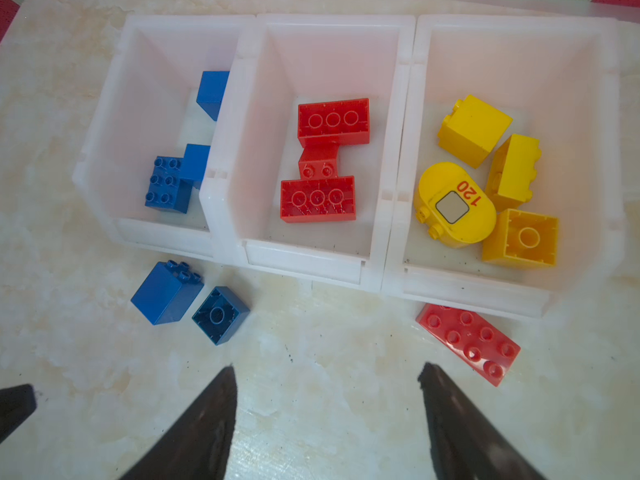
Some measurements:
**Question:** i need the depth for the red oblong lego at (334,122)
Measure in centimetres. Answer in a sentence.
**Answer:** The distance between the lens and the red oblong lego at (334,122) is 25.2 cm.

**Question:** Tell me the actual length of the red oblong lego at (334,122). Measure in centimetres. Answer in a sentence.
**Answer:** Lengthwise, the red oblong lego at (334,122) comes in at around 6.4 cm.

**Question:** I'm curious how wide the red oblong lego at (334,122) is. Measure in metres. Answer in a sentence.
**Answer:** The true width of the red oblong lego at (334,122) is 0.037 m.

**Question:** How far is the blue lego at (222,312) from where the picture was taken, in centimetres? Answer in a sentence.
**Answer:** The blue lego at (222,312) sits 23.1 cm from the camera.

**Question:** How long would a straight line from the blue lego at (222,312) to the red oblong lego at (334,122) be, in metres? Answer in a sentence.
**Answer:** As the crow flies, the blue lego at (222,312) to the red oblong lego at (334,122) is 0.183 m.

